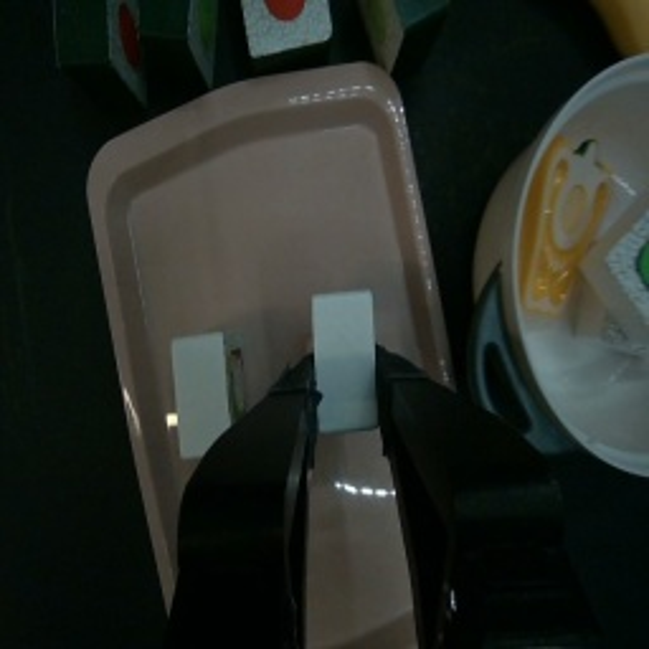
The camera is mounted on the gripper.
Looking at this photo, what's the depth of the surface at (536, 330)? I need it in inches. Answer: Roughly 6.8 in.
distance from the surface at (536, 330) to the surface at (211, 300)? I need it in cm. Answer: They're about 14.6 cm apart.
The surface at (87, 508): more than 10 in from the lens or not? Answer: Nope
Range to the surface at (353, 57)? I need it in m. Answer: I'd say 0.185 m.
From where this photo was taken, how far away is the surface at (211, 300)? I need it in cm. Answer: Approximately 18.4 cm.
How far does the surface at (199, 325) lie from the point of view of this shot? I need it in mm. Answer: Close to 184 mm.
